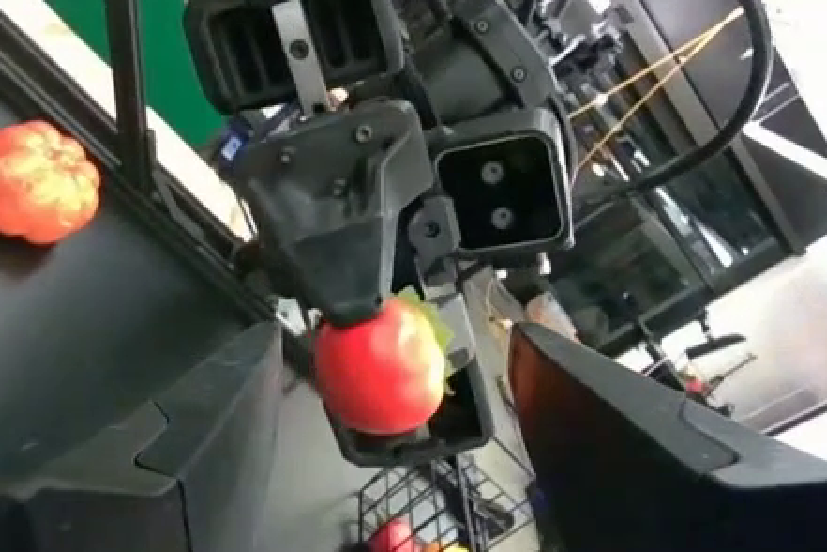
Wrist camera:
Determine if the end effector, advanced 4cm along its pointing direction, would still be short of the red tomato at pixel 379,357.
no
